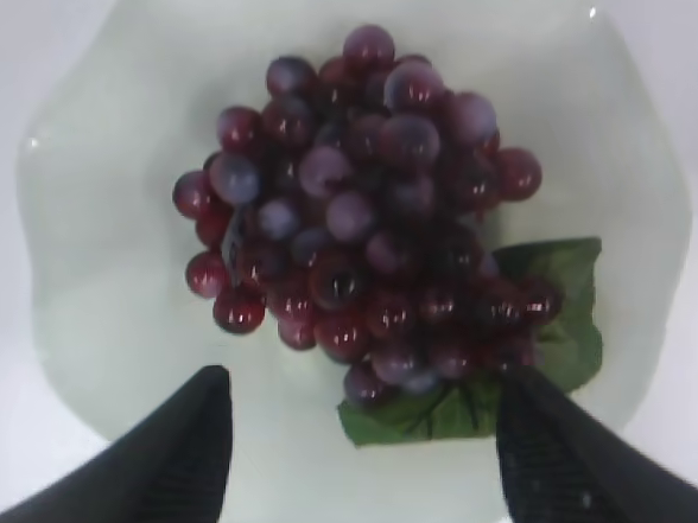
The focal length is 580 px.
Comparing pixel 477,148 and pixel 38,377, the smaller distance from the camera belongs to pixel 477,148.
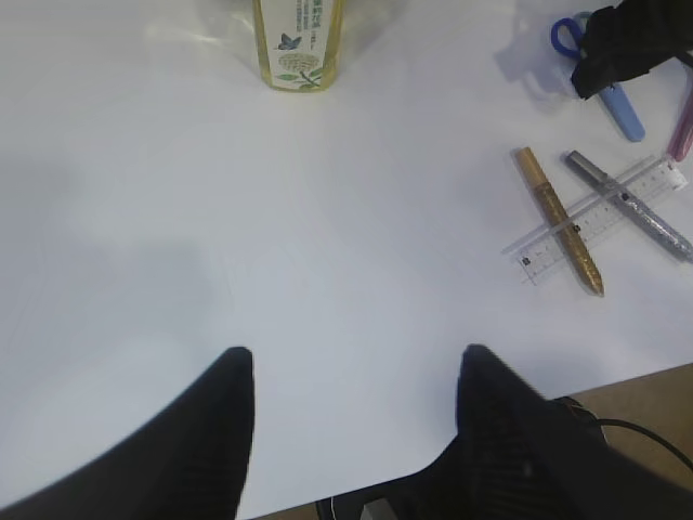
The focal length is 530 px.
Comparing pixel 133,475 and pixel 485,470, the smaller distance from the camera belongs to pixel 133,475.
